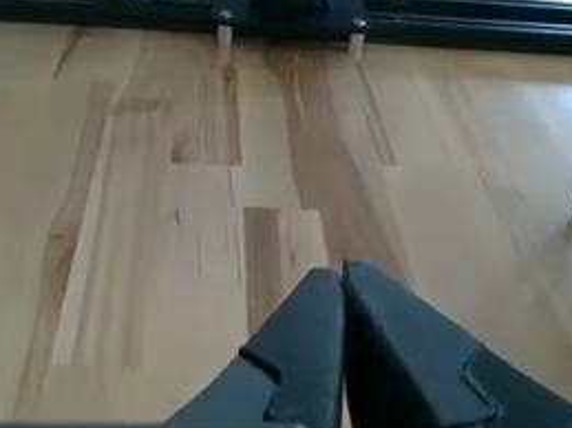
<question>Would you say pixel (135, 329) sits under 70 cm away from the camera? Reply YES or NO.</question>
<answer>YES</answer>
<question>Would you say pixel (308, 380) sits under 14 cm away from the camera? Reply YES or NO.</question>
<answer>YES</answer>
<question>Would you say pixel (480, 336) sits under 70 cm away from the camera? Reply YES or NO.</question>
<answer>YES</answer>
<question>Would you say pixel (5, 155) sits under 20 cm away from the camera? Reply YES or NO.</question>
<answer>NO</answer>
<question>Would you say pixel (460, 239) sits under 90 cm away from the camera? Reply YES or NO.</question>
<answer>YES</answer>
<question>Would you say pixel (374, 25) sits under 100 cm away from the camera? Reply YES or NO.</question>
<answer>YES</answer>
